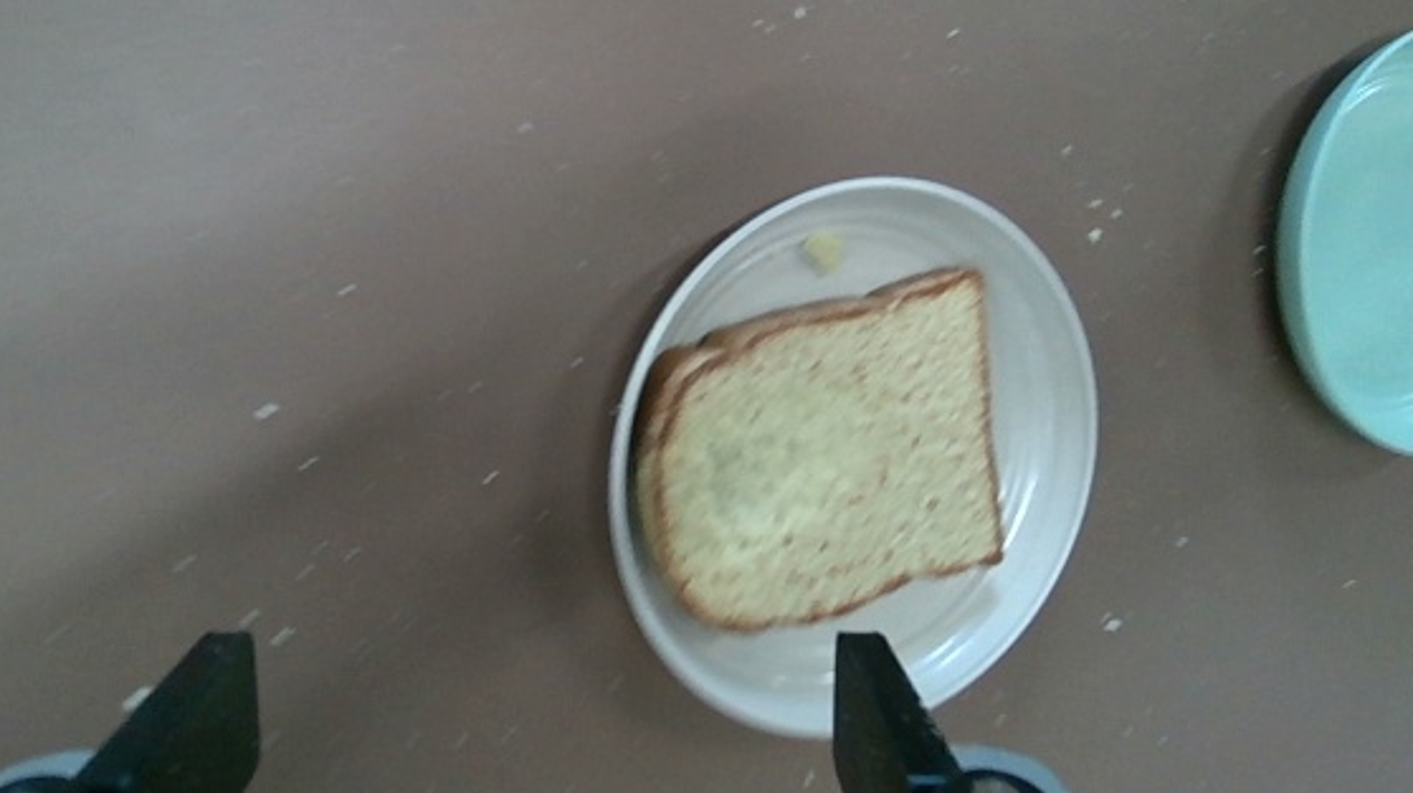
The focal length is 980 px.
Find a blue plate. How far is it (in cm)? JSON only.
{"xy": [1348, 193], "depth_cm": 44.1}
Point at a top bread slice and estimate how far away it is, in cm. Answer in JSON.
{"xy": [814, 442], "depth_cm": 34.1}
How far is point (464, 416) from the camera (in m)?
0.321
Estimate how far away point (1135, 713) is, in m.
0.433
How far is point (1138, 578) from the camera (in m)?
0.428
